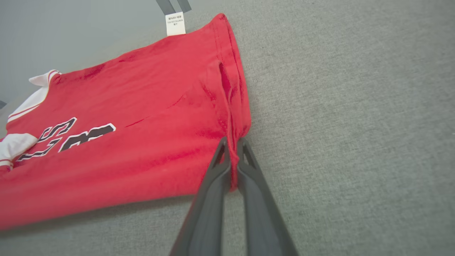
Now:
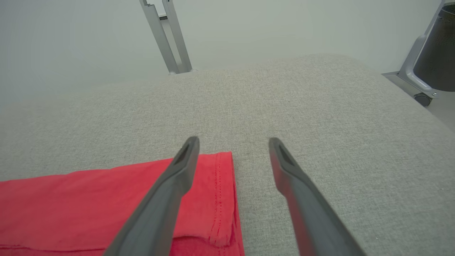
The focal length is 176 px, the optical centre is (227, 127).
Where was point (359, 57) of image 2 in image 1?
out of view
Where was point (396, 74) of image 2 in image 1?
out of view
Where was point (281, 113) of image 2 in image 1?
[304, 17]
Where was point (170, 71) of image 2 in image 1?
hidden
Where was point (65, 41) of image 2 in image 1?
[61, 14]
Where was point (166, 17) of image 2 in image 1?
out of view
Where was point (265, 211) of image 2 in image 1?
[295, 122]
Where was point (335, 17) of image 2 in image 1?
out of view
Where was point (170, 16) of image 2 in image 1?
out of view
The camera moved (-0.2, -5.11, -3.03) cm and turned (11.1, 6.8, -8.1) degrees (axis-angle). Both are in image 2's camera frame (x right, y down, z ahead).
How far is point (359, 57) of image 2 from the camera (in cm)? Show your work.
Match in image 1: out of view, so can't triangulate
Depth ≈ 70.5 cm
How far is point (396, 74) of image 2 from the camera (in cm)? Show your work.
Match in image 1: out of view, so can't triangulate
Depth ≈ 77.1 cm
